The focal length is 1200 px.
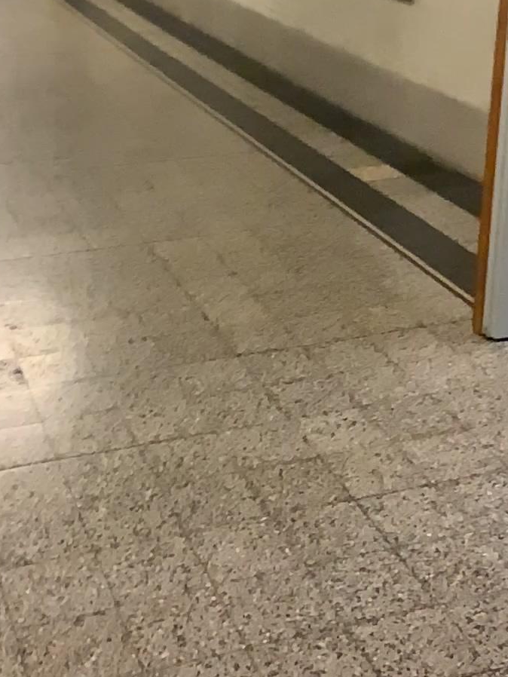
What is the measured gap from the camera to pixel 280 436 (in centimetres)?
299

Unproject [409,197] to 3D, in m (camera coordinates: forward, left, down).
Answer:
(4.60, -0.60, -0.54)

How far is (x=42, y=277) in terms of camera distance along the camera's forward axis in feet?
12.9

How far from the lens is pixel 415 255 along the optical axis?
411 cm

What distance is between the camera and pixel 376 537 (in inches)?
102

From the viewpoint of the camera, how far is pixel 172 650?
225 centimetres

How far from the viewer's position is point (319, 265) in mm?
4020

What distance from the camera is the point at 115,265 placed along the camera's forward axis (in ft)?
13.2

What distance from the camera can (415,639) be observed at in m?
2.29

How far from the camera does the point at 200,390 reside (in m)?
3.21
